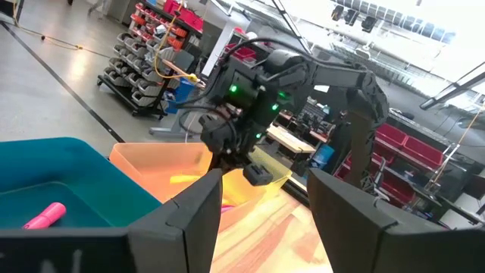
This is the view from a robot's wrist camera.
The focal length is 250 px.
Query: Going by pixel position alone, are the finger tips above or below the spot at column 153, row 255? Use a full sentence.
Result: In the image, the finger tips are above the spot at column 153, row 255.
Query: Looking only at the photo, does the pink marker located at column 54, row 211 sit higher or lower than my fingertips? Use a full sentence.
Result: The pink marker located at column 54, row 211 is lower in the photo.
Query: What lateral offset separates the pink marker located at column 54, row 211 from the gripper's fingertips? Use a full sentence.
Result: The sideways correction needed to align the end effector with the pink marker located at column 54, row 211 is 219 mm left.
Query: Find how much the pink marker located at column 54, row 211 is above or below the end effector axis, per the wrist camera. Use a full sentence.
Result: In the gripper's frame, the pink marker located at column 54, row 211 sits relative to its pointing line, up or down, at 111 mm down.
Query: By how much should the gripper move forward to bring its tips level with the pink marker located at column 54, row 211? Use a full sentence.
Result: The axial distance from the jaws to the pink marker located at column 54, row 211 is 126 mm.
